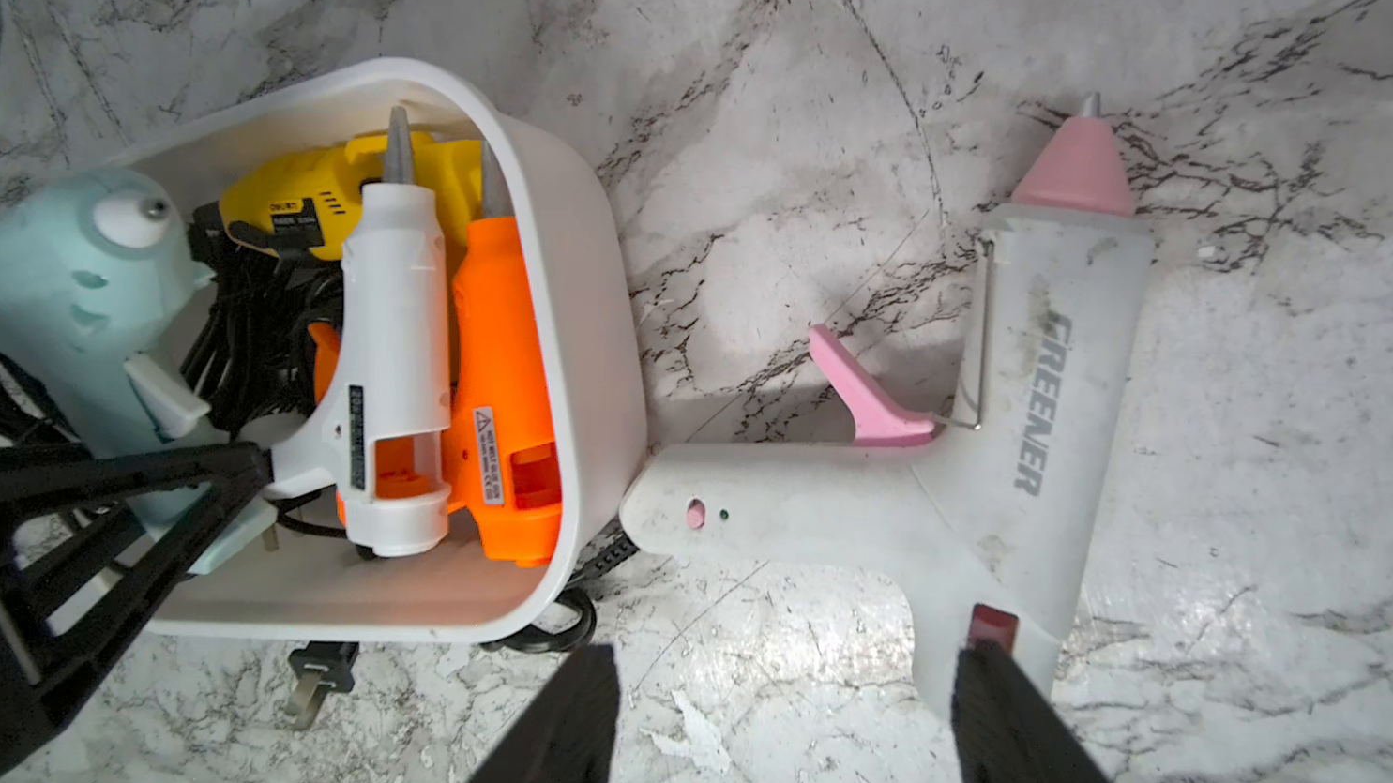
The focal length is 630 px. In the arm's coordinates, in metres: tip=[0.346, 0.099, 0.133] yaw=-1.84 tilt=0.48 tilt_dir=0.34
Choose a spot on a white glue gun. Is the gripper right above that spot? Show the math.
White glue gun: at (961, 509)
Where the gripper would land: (882, 493)
Error right in the image ≈ 0.022 m
Error up in the image ≈ 0.000 m
Image right, in the arm's axes = (cos(yaw), sin(yaw)) = (cos(-1.84), sin(-1.84)) = (-0.266, -0.964)
Image up, in the arm's axes = (-sin(yaw), cos(yaw)) = (0.964, -0.266)
Move = error right × image right + error up × image up = 0.022 × (-0.266, -0.964) + 0.000 × (0.964, -0.266) = (-0.006, -0.021) m
New position = tip + move = (0.346, 0.099) + (-0.006, -0.021) = (0.340, 0.078) m
Distance to move = √((-0.006)² + (-0.021)²) = 0.022 m
Lined up (within 0.02 m)? 0.022 ≥ 0.02, so no
